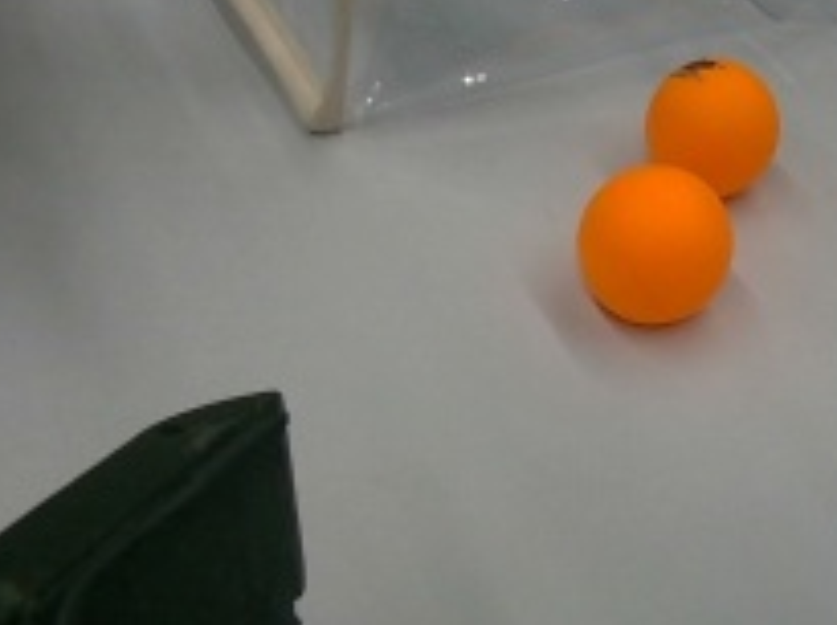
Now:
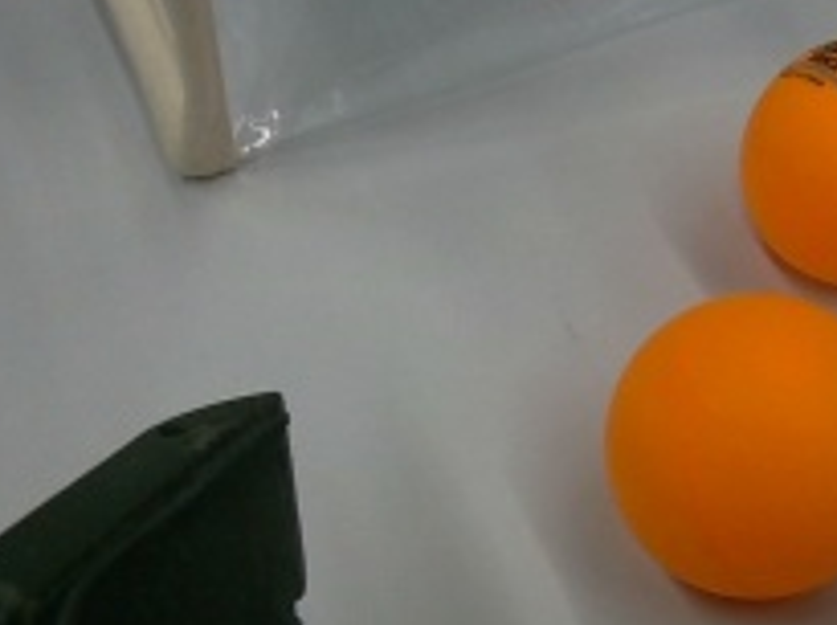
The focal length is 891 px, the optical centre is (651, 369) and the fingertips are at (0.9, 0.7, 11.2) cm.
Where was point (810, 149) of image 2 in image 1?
[683, 109]
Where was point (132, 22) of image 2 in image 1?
[270, 46]
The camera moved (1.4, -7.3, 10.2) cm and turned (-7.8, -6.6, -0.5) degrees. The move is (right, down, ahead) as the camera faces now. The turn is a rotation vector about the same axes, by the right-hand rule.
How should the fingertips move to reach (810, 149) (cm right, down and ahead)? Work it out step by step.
Same point in image 1: (683, 109)
Lens distortion: small
Corrected for the turn = (683, 109) rotated by (7.8, 6.6, 0.5) degrees = (794, -32)
Parallax in y = -32 − 149 = -181 px
Pixels from centre = -32 − 369 = -401 px
Depth = (focal length × move down − pixels from centre × move ahead) / parallax = (891 × (-7.3) − (-401) × 10.2) / (-181) = (-6504.3 − (-4090.2)) / (-181) = -2414.1 / (-181) = 13.3 cm
Right of the camera = (x − centre x) × depth / focal length = (810 − 651) × 13.3 / 891 = 2.4 cm
Down from the camera = (y − centre y) × depth / focal length = (149 − 369) × 13.3 / 891 = -3.3 cm
From the fingertips = (right, down, depth) − fingertips = (2.4, -3.3, 13.3) − (0.9, 0.7, 11.2) = (1.5, -4.0, 2.1) cm
Between the fingers? no
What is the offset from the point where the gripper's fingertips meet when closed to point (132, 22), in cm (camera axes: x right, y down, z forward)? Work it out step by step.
Same point in image 1: (270, 46)
Lens distortion: small
Corrected for the turn = (270, 46) rotated by (7.8, 6.6, 0.5) degrees = (371, -85)
Parallax in x = 371 − 132 = 239 px
Pixels from centre = 371 − 651 = -280 px
Depth = (focal length × move right − pixels from centre × move ahead) / parallax = (891 × 1.4 − (-280) × 10.2) / 239 = (1247.4 − (-2856)) / 239 = 4103.4 / 239 = 17.2 cm
Right of the camera = (x − centre x) × depth / focal length = (132 − 651) × 17.2 / 891 = -10.0 cm
Down from the camera = (y − centre y) × depth / focal length = (22 − 369) × 17.2 / 891 = -6.7 cm
From the fingertips = (right, down, depth) − fingertips = (-10.0, -6.7, 17.2) − (0.9, 0.7, 11.2) = (-10.9, -7.4, 6.0) cm
Between the fingers? no
